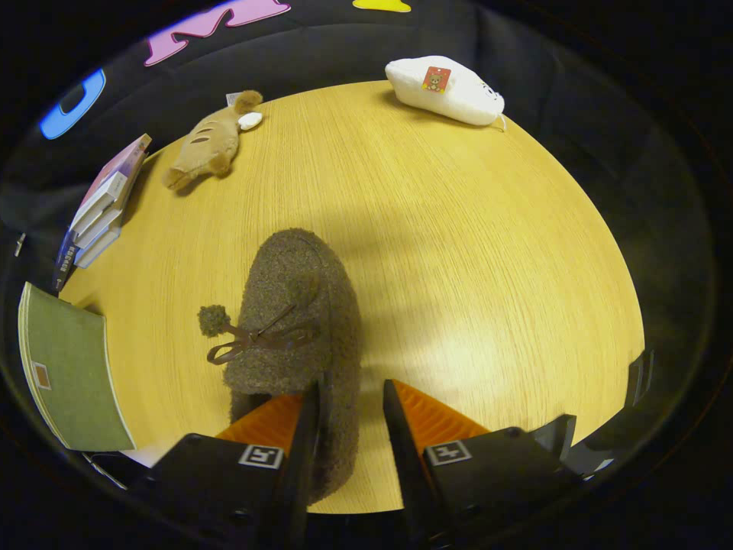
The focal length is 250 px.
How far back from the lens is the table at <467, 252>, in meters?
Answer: Around 0.22 meters.
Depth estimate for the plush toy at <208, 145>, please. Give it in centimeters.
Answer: About 26 centimeters.
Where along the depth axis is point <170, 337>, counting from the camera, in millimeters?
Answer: Looks like 213 millimeters.
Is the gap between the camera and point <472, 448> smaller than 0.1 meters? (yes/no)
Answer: Yes.
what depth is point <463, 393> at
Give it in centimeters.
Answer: The camera is 17 centimeters from point <463, 393>.
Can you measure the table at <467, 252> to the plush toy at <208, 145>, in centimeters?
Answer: Looks like 38 centimeters.
